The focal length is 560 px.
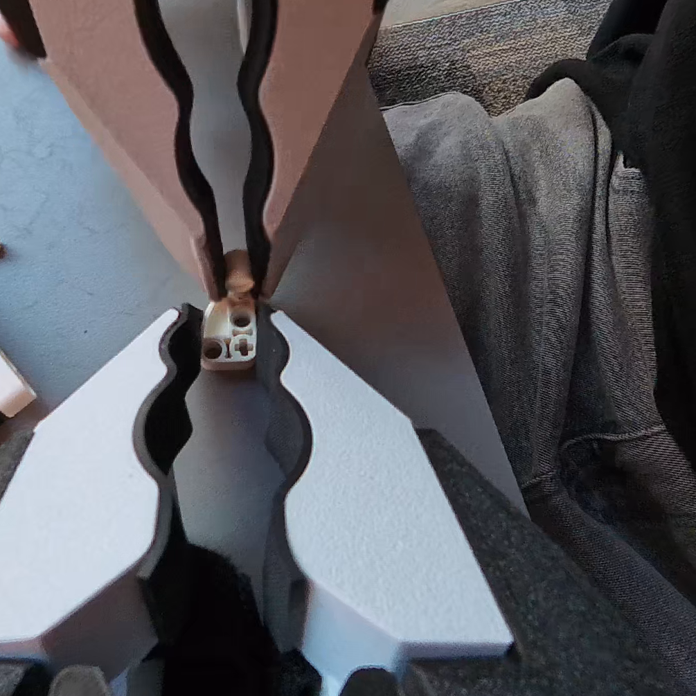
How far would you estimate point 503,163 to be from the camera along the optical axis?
33.7cm

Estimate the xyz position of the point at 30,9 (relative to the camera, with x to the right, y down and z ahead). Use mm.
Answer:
(-56, -58, 91)

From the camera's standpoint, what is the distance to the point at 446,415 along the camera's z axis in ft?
0.508

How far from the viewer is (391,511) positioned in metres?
0.082

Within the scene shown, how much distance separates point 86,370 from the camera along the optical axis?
13.8 centimetres

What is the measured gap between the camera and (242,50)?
17.8 cm

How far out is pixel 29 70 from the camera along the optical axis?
0.161 m

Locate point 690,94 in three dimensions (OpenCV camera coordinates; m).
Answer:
(0.124, -0.095, 0.254)

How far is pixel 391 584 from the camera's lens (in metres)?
0.072

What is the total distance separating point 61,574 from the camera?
0.207 feet

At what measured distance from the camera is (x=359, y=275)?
162 mm
